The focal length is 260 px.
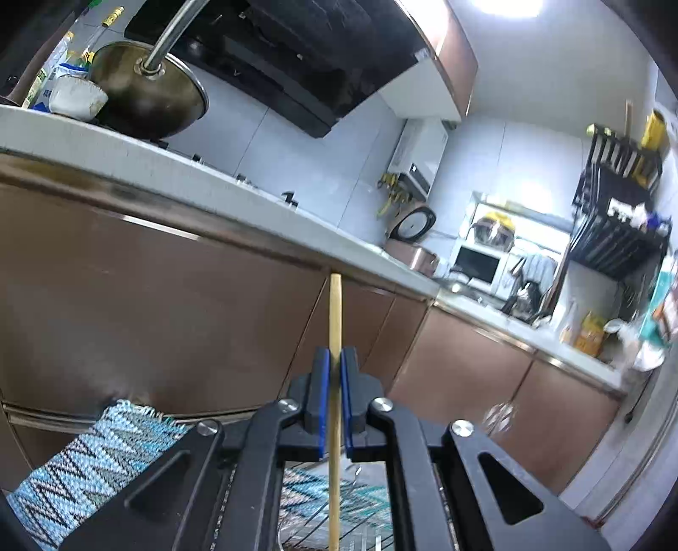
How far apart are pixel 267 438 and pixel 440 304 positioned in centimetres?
94.3

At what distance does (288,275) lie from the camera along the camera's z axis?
412 millimetres

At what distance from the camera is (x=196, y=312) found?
1.041 ft

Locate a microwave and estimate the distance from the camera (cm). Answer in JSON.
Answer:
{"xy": [477, 265], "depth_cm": 131.2}

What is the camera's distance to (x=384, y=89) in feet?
3.366

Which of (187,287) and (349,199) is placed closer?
(187,287)

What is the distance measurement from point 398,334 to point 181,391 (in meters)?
0.659

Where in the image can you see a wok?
(148,89)

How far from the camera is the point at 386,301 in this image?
676 millimetres

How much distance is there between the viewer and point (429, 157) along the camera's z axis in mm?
1355

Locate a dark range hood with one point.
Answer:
[306, 55]

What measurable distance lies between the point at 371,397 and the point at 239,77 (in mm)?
931

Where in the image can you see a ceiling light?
[505, 5]

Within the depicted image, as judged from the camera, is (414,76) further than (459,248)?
No

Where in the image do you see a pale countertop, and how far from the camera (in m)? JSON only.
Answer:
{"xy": [254, 195], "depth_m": 0.310}

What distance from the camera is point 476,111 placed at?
4.593 feet

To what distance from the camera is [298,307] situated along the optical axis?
455 mm

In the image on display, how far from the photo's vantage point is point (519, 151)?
1.226m

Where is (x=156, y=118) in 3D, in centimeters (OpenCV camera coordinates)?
(-33.8, -31.6, 32.6)

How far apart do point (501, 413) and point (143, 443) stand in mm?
975

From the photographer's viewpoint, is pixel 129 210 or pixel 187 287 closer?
pixel 129 210

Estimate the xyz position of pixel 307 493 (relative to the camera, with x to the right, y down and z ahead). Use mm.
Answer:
(-37, 271, 259)
